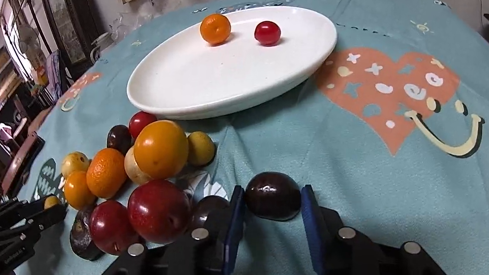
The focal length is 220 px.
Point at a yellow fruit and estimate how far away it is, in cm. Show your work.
Pixel: (202, 148)
Edges: (201, 131), (201, 165)
Span in the image = 165 − 131 = 34 px
Real span ≈ 2.5 cm
Distance from the camera = focal length × real span ÷ span in the image = 220 × 2.5 ÷ 34 = 16.2 cm
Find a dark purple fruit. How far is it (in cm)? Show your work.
Pixel: (272, 194)
Edges: (269, 219), (276, 172)
Span in the image = √((276 − 269)² + (219 − 172)²) = 48 px
Real span ≈ 2.7 cm
Distance from the camera = focal length × real span ÷ span in the image = 220 × 2.7 ÷ 48 = 12.4 cm
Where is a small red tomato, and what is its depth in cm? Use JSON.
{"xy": [268, 32], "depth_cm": 25.0}
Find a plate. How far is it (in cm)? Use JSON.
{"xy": [186, 79], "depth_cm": 24.9}
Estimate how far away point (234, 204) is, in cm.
10.3
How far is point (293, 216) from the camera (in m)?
0.120
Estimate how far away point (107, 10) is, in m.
1.027
